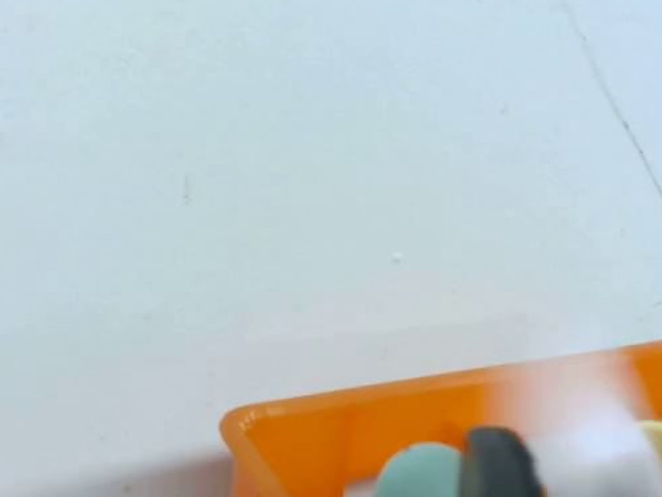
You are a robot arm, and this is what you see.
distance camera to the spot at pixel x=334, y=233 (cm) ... 25.9
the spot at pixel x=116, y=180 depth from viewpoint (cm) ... 22.7
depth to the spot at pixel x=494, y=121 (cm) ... 27.4
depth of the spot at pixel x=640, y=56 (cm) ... 29.4
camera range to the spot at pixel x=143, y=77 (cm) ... 22.5
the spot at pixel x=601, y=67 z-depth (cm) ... 28.8
